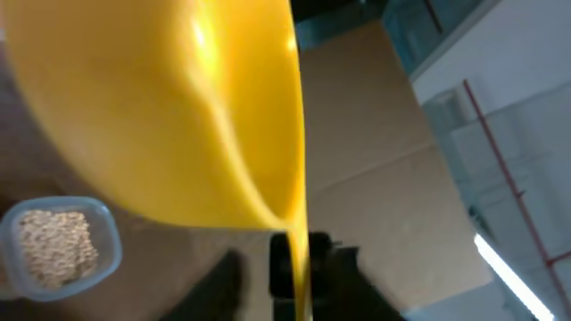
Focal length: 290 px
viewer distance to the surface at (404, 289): 0.76 meters
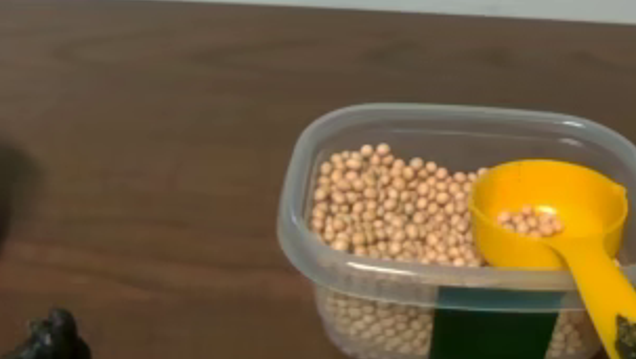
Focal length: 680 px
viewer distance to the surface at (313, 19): 0.59 meters
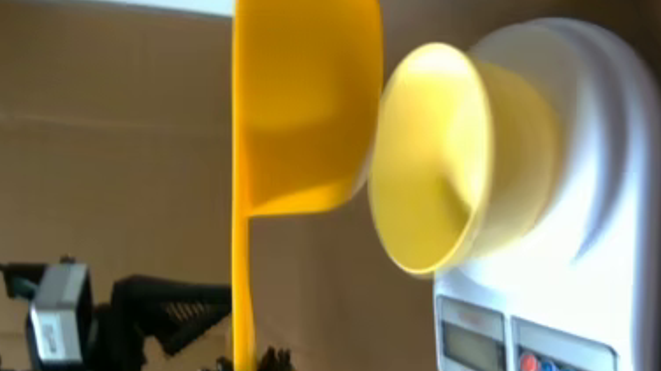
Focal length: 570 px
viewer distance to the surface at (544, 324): 0.31 meters
